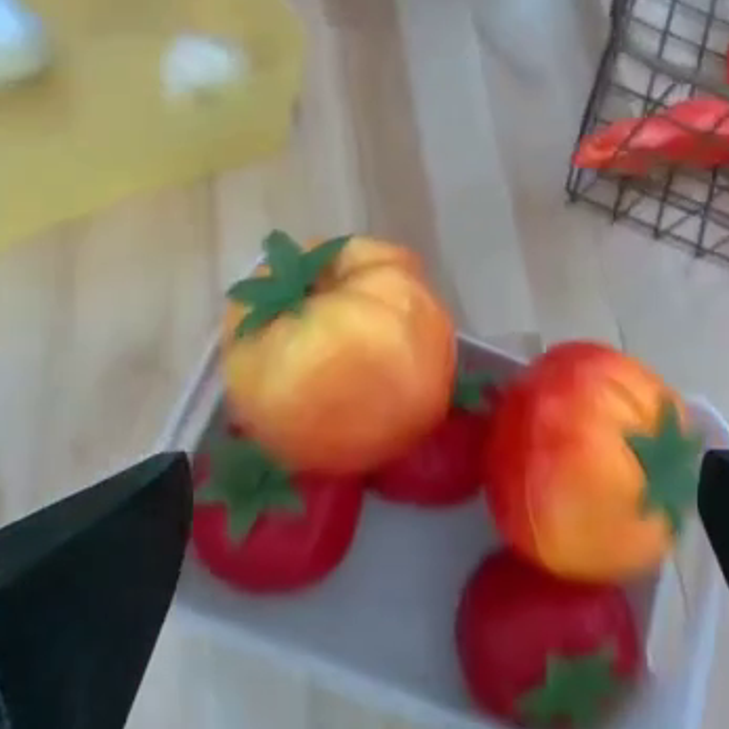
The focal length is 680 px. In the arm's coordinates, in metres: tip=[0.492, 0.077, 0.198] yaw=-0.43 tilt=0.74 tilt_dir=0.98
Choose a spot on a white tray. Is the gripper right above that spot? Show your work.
White tray: at (362, 631)
Where the gripper would land: (347, 579)
Error right in the image ≈ 0.006 m
Error up in the image ≈ -0.021 m
Image right, in the arm's axes = (cos(yaw), sin(yaw)) = (cos(-0.43), sin(-0.43)) = (0.909, -0.417)
Image up, in the arm's axes = (-sin(yaw), cos(yaw)) = (0.417, 0.909)
Move = error right × image right + error up × image up = 0.006 × (0.909, -0.417) + (-0.021) × (0.417, 0.909) = (-0.003, -0.022) m
Target = tip + move = (0.492, 0.077) + (-0.003, -0.022) = (0.489, 0.055) m
Distance to move = √((-0.003)² + (-0.022)²) = 0.022 m
Lined up (within 0.02 m)? 0.022 ≥ 0.02, so no
